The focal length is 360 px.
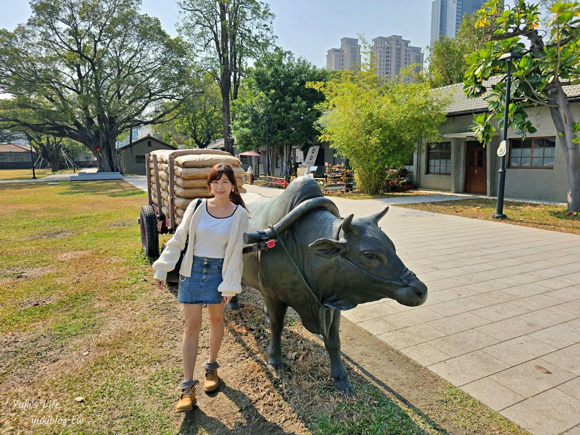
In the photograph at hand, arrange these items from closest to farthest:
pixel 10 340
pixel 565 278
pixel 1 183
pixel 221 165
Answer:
pixel 221 165
pixel 10 340
pixel 565 278
pixel 1 183

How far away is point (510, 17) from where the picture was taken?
10.4 m

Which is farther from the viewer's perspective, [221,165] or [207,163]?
[207,163]

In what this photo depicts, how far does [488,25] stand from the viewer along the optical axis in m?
10.9

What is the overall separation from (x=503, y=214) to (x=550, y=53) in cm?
469

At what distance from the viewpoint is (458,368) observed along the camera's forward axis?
129 inches

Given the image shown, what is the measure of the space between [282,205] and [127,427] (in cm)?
198

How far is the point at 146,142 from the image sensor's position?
43594 millimetres

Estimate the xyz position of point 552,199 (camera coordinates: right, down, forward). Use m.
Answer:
(10.10, -0.70, 13.95)

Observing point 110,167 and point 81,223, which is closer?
point 81,223

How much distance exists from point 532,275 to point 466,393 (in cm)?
384

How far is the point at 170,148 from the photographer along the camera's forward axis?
42.1 meters

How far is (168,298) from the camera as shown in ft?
16.3

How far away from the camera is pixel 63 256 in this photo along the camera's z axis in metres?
6.84

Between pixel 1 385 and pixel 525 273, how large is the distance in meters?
6.93

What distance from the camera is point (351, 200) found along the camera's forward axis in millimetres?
15180

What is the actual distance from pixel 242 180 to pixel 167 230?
1.68 meters

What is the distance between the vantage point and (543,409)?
2727 millimetres

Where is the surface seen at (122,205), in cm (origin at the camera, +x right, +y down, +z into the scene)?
(-660, -49, 1427)

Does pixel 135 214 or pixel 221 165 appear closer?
pixel 221 165

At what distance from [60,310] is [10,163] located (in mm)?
71777

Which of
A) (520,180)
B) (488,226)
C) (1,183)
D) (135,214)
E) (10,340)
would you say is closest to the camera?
(10,340)

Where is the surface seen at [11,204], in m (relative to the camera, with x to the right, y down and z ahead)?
(-11.05, -0.53, 14.36)
